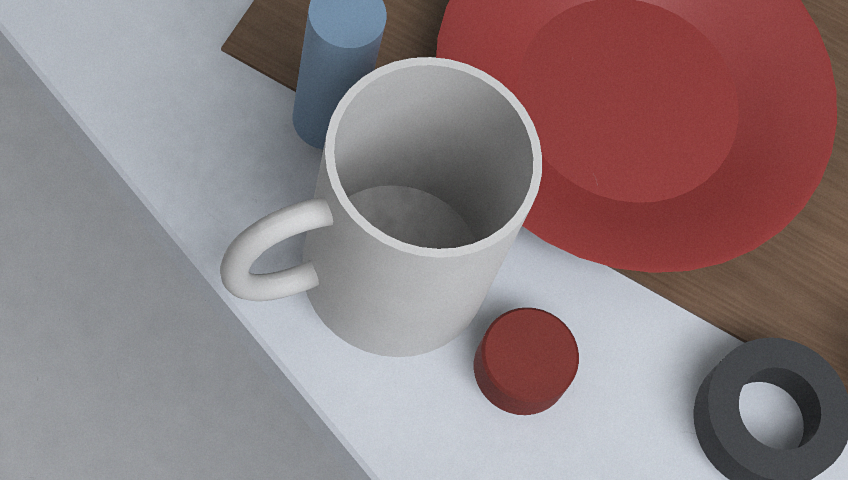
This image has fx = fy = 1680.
Input: how far away is the cylinder at column 526, row 361 from the surface at column 785, row 240
A) 244 millimetres
B) 463 millimetres
C) 128 millimetres
Output: C
Input: Given the surface at column 452, row 285 and the plate at column 660, row 119, return the one closer to the camera.
A) the surface at column 452, row 285
B) the plate at column 660, row 119
Output: A
Input: What depth would a depth sensor at the camera report for the cylinder at column 526, row 361?
A) 391 millimetres
B) 245 millimetres
C) 624 millimetres
D) 997 millimetres
Output: C
Input: How far does the surface at column 276, row 75 sit from the plate at column 660, row 119?
A) 343 millimetres
B) 157 millimetres
Output: B
